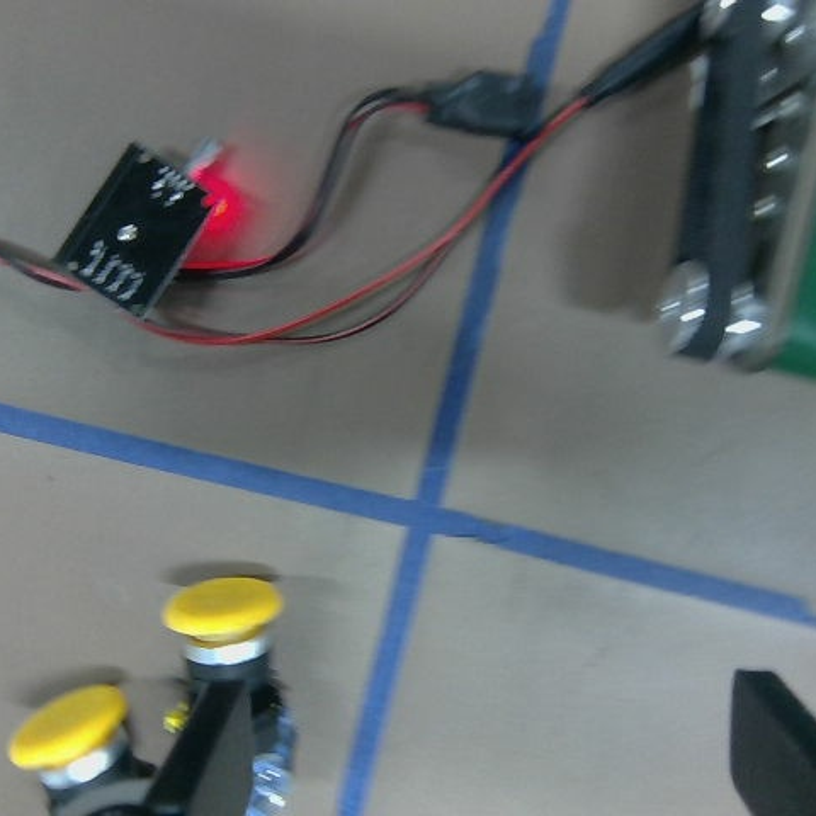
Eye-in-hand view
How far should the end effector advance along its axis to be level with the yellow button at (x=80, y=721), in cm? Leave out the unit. 9.8
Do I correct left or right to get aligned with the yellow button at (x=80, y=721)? left
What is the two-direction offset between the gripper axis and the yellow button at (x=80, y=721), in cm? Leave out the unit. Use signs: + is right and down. (-12.9, 5.9)
